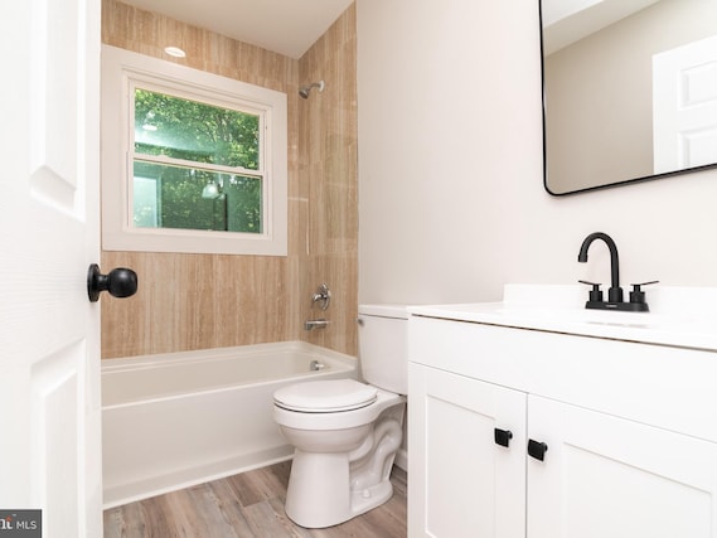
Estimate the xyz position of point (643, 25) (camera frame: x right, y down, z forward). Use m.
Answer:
(0.79, -0.67, 1.09)

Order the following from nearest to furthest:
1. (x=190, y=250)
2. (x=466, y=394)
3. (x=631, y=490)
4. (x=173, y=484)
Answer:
(x=631, y=490), (x=466, y=394), (x=173, y=484), (x=190, y=250)

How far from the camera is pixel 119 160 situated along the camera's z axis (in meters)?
2.37

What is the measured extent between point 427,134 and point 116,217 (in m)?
1.86

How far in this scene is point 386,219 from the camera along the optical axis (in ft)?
6.88

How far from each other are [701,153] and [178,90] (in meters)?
2.73

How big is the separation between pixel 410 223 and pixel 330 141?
103 cm

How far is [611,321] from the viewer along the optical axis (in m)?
0.84

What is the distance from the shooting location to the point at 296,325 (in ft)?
9.67

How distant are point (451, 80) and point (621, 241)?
971mm

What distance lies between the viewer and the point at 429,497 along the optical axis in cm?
113

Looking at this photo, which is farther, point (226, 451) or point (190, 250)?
point (190, 250)

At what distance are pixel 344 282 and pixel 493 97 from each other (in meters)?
1.35

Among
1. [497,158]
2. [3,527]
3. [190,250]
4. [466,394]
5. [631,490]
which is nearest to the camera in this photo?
[3,527]

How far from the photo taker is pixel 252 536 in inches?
56.7

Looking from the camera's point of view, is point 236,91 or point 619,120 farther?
point 236,91

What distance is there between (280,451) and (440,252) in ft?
4.28

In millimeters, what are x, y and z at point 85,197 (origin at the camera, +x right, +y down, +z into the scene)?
(-416, -109, 601)

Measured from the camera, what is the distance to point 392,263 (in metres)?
2.05

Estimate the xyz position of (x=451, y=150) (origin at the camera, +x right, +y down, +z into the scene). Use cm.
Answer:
(40, -50, 168)

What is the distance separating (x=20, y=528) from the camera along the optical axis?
0.35 meters

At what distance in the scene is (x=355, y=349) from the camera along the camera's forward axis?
229cm
